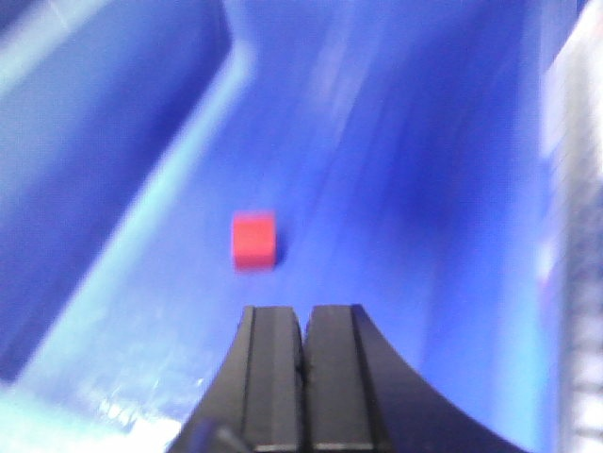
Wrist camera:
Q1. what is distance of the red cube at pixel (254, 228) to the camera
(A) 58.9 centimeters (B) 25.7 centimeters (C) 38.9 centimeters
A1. (C) 38.9 centimeters

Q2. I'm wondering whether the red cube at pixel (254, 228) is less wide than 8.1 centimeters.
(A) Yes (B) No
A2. (A) Yes

